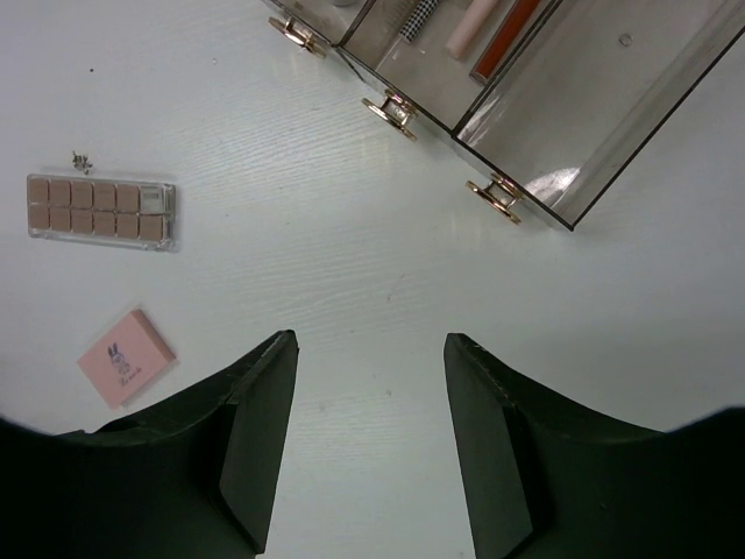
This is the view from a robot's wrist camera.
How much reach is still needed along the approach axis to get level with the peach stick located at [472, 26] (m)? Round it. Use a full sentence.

The along-axis distance from the fingertips to the peach stick located at [472, 26] works out to 0.22 m.

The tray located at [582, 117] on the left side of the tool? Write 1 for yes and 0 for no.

0

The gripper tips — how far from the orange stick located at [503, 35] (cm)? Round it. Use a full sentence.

The separation between the fingertips and the orange stick located at [503, 35] measures 22 cm.

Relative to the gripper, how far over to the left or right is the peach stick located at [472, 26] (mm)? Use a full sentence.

For the fingers to line up with the peach stick located at [472, 26], the hand should shift 62 mm right.

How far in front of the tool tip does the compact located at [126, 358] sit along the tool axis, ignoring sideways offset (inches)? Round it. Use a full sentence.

Only counting the approach direction, the compact located at [126, 358] is forward of the fingertip plane by 4 in.

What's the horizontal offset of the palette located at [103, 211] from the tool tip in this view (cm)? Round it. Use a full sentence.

Lining my fingers up with the palette located at [103, 211] takes a sideways move of 21 cm left.

